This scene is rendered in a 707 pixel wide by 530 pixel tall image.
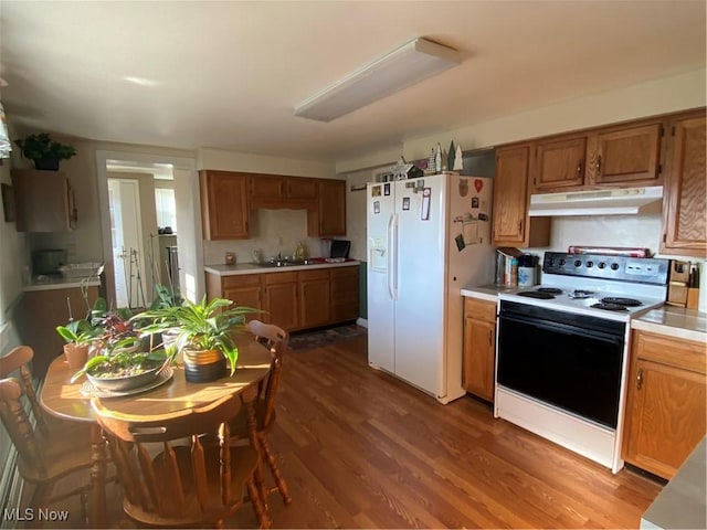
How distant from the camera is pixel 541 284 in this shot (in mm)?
2977

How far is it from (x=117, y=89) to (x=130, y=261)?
432 centimetres

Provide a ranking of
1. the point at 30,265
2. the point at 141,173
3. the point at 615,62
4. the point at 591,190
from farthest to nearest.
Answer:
the point at 141,173
the point at 30,265
the point at 591,190
the point at 615,62

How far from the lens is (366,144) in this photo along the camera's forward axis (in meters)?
3.84

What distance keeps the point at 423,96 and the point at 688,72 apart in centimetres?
140

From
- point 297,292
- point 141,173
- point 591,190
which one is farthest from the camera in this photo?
point 141,173

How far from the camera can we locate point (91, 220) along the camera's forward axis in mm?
3762

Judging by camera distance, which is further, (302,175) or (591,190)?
(302,175)

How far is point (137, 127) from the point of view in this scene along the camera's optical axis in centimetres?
318

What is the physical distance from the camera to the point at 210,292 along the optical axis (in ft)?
14.4

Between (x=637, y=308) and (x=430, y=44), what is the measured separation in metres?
1.86

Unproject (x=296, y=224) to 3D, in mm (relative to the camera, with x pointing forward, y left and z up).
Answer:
(5133, 786, 557)

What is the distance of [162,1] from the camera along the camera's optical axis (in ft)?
4.47

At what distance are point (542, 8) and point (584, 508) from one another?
7.44 feet

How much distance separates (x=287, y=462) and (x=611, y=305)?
215 centimetres

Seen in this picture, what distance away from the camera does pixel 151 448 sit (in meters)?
2.31

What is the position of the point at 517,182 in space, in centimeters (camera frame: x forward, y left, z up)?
(279, -123, 62)

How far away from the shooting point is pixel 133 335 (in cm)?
174

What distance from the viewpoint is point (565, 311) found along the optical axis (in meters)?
2.27

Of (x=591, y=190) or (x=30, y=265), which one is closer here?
(x=591, y=190)

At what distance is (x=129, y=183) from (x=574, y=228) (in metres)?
5.99

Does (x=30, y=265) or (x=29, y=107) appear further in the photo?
(x=30, y=265)

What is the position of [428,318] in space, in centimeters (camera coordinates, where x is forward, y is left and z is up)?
(294, -59, -42)
